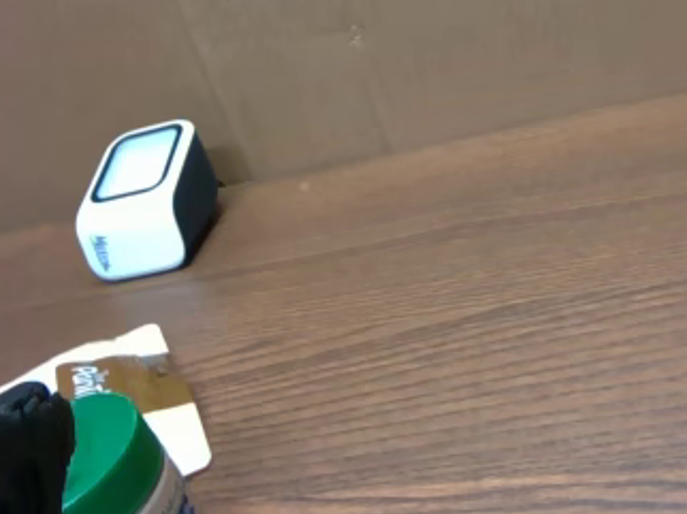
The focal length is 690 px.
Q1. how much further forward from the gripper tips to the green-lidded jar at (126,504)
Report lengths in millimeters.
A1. About 107 millimeters.

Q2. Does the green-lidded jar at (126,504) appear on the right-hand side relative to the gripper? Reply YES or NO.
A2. NO.

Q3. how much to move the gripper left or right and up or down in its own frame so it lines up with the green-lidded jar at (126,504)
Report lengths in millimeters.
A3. Left by 112 millimeters, then down by 148 millimeters.

